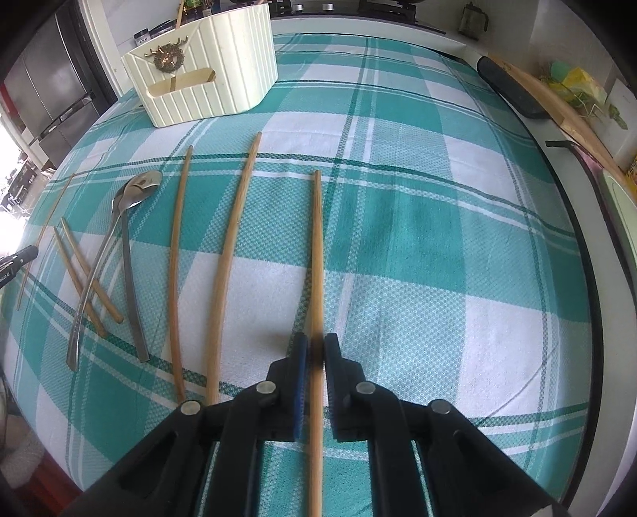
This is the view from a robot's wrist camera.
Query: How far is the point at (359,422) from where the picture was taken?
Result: Approximately 6.2 cm.
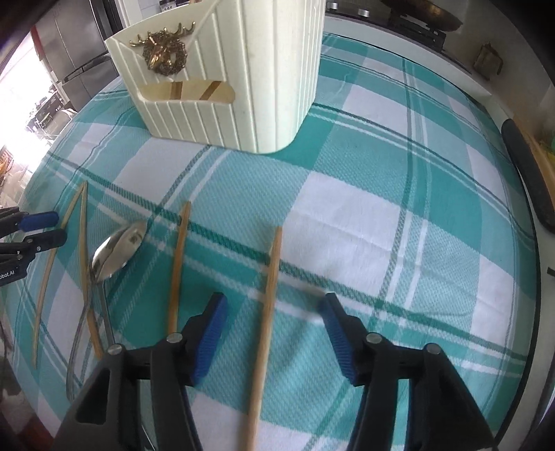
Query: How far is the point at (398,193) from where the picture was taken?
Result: Approximately 14.9 cm.
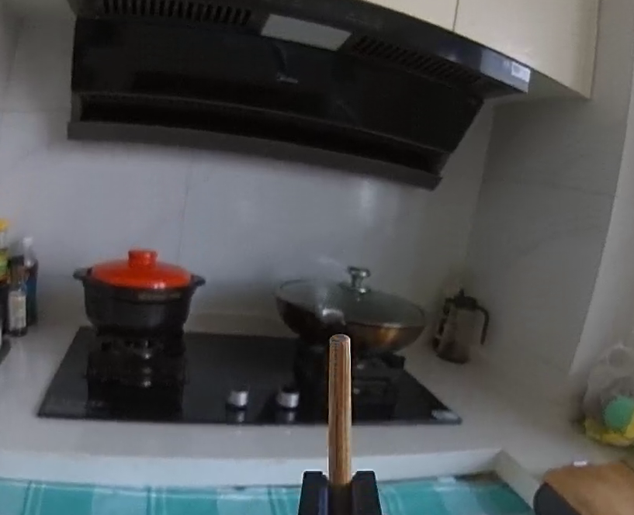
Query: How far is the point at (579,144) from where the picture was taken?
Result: Approximately 96.5 cm.
